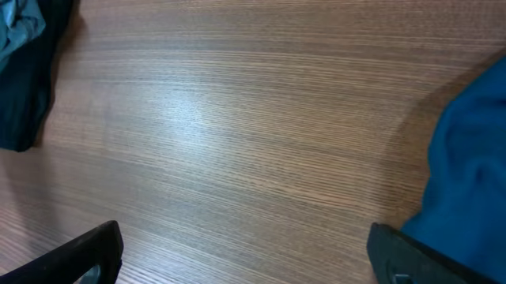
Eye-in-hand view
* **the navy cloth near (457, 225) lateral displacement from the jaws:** Right: 0.16 metres.
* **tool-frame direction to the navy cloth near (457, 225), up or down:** Down.
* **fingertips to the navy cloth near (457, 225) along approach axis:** 0.08 metres.
